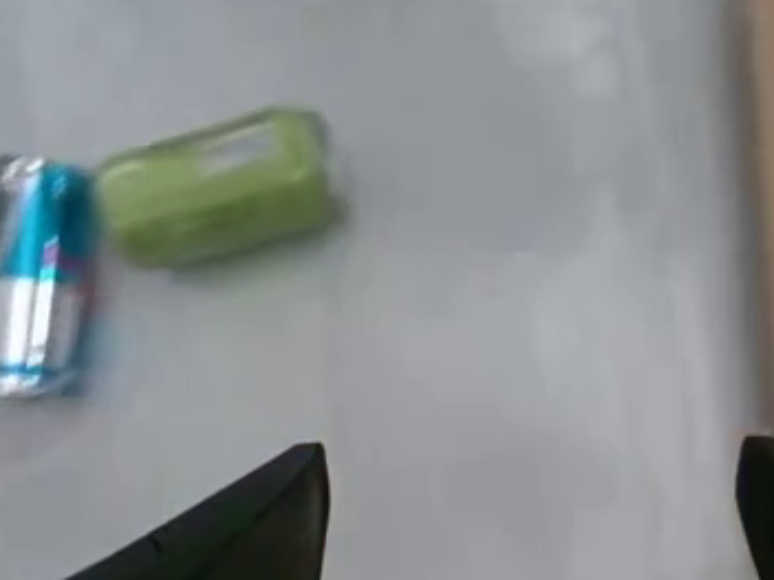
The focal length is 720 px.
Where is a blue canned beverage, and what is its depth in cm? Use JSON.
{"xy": [38, 248], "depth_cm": 38.8}
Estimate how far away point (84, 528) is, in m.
0.417
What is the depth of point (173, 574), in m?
0.065
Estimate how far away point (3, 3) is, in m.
0.464
